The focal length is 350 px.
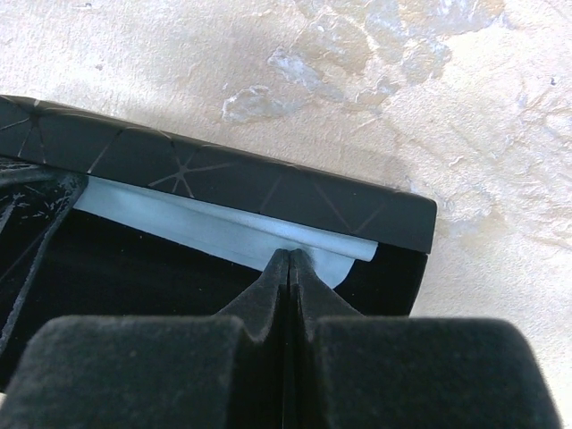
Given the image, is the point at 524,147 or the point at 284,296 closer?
the point at 284,296

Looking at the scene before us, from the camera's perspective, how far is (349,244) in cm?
13.4

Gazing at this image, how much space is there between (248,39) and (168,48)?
0.032 m

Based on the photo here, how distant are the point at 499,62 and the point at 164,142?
0.131 metres

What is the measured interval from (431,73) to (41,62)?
15.5 cm

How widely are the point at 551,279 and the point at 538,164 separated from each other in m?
0.053

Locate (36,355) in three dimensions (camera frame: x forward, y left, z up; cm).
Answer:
(3.3, 2.4, -1.3)

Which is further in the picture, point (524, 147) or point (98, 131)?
point (524, 147)

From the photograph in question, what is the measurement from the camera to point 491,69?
137 millimetres

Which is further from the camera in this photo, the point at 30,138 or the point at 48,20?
the point at 48,20

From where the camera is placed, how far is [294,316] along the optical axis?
0.274 ft

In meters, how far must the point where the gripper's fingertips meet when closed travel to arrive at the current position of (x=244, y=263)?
0.020

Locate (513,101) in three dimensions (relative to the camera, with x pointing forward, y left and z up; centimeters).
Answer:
(14.0, -8.9, 4.8)

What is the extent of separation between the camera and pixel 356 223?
120mm

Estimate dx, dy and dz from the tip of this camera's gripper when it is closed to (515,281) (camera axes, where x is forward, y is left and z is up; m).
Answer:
(0.007, -0.102, -0.012)

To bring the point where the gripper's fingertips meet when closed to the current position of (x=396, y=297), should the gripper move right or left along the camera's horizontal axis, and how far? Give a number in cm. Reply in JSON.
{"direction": "right", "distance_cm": 4.3}

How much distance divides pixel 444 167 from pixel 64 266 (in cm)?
16.6

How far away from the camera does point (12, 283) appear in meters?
0.124

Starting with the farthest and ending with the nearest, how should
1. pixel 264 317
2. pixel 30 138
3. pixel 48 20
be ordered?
pixel 48 20
pixel 30 138
pixel 264 317

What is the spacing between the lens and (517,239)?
5.99 inches

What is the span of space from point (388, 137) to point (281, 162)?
50 mm

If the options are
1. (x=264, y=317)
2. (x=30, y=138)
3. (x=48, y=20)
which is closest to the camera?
(x=264, y=317)

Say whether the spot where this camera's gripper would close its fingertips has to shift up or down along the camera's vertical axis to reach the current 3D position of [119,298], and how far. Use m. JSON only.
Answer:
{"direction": "down", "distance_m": 0.018}

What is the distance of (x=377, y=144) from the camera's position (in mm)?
144

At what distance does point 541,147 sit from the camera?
14.4cm

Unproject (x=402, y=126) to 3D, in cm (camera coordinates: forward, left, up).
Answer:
(14.2, -4.5, 3.8)

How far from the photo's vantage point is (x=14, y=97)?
0.116 meters
